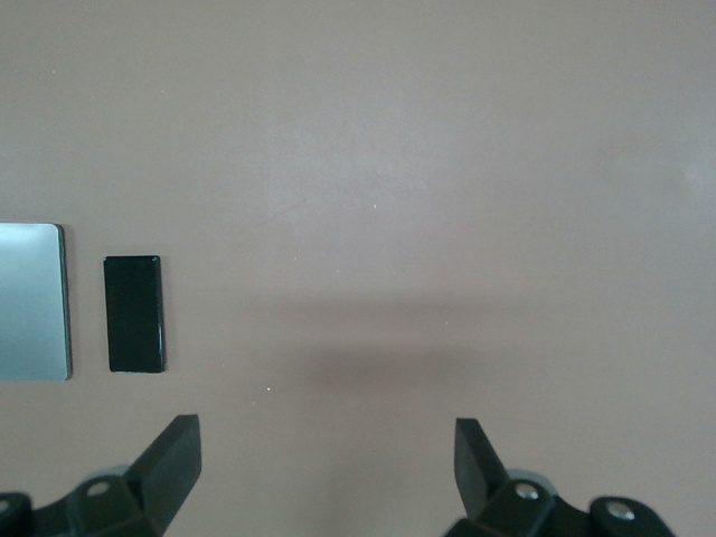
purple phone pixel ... Purple phone not found
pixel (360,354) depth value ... 58 centimeters
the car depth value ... No car visible
